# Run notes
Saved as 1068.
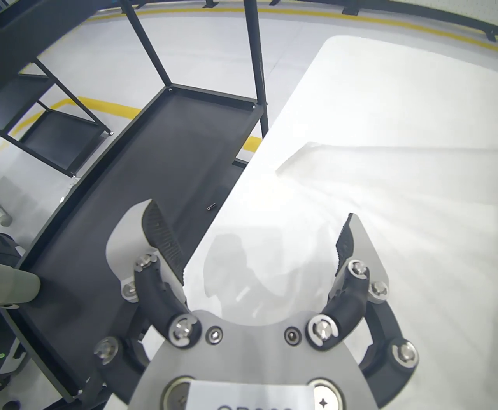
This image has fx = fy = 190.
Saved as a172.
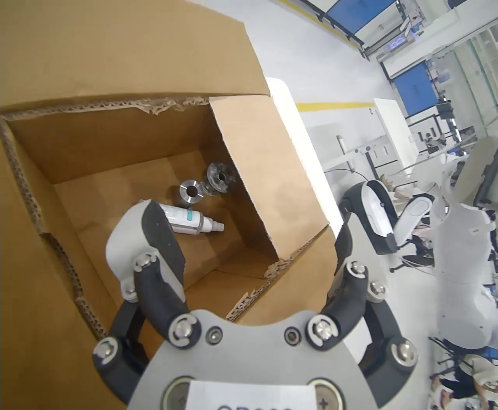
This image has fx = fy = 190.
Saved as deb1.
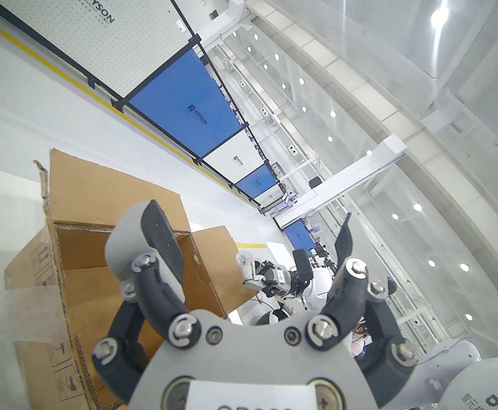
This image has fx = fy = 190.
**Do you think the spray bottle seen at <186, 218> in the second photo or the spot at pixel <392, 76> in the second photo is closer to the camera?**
the spray bottle seen at <186, 218> in the second photo

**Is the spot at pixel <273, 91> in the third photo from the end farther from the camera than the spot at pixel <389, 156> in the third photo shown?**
no

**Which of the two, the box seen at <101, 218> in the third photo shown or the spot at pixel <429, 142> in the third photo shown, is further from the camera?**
the spot at pixel <429, 142> in the third photo shown

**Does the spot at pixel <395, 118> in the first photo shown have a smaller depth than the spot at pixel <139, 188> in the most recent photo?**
yes

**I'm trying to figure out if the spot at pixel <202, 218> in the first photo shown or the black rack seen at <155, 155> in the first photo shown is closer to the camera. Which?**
the spot at pixel <202, 218> in the first photo shown

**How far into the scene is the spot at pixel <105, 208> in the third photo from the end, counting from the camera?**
47.0 centimetres

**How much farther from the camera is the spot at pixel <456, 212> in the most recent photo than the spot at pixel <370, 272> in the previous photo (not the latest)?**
402.8 centimetres

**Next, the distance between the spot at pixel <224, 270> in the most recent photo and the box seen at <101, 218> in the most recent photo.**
31.2 centimetres

